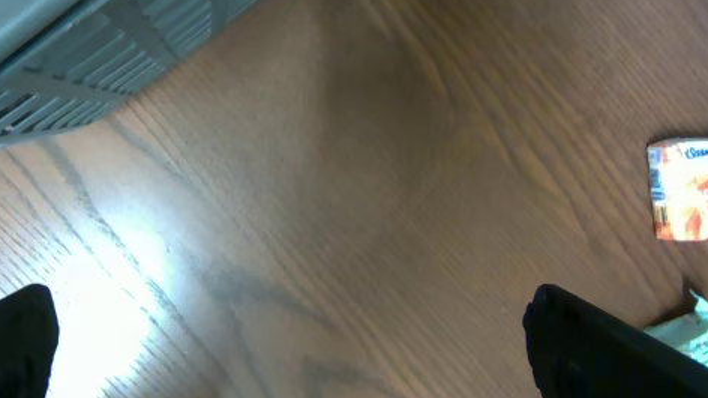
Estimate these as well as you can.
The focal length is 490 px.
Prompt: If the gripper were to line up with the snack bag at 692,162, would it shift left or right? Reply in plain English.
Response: The snack bag at 692,162 lies to the gripper's right.

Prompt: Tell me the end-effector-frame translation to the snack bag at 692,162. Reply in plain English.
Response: It's 11.7 inches to the right, 3.8 inches down and 9.5 inches forward.

